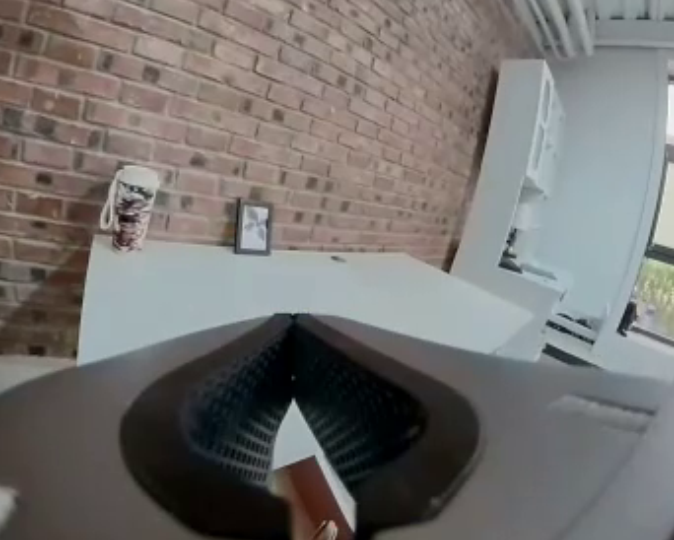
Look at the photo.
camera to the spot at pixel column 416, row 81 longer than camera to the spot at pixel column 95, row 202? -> Yep.
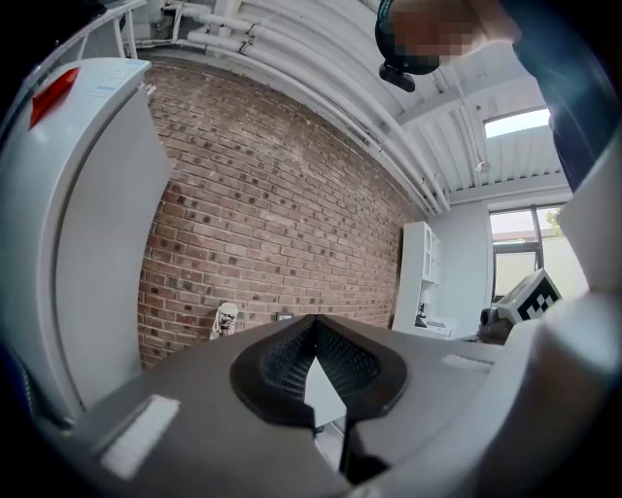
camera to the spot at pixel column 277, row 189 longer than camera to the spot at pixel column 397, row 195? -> Nope.
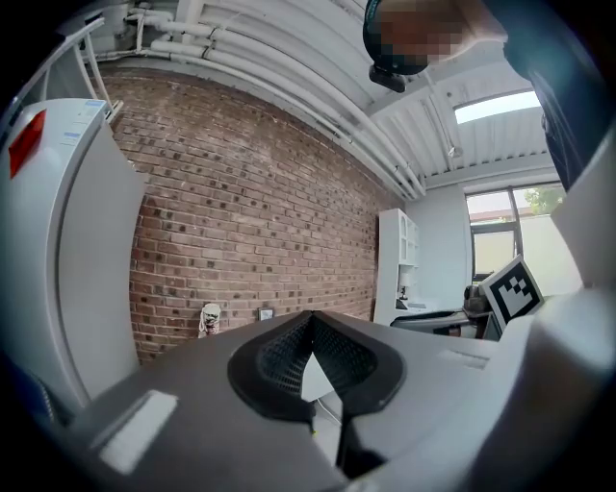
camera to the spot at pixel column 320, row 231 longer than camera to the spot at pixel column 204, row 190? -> Yep.
